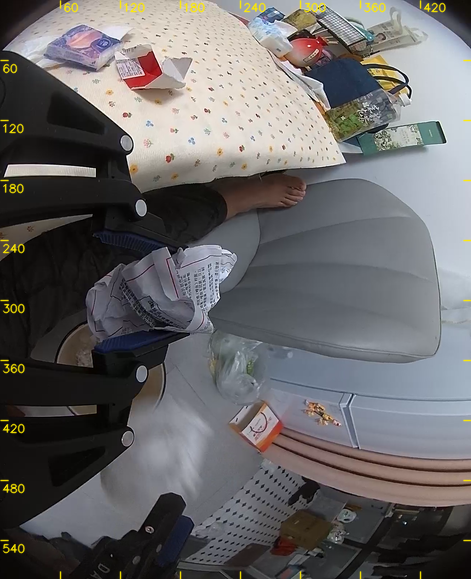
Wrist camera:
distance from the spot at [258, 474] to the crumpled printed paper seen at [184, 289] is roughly 160 cm
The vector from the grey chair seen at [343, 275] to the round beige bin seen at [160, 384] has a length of 45 cm.
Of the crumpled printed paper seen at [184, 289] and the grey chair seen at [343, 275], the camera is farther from the grey chair.
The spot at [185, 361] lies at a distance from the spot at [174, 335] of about 88 cm.
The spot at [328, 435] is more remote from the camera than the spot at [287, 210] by 29 cm.
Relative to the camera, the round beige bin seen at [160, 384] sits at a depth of 44 cm.
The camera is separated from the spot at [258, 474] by 110 cm.
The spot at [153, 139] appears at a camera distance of 14 cm.
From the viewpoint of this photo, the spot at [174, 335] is 10 cm away.
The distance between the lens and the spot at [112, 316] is 11 cm.
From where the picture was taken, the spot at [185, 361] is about 91 cm away.
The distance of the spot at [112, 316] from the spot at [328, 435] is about 117 cm.
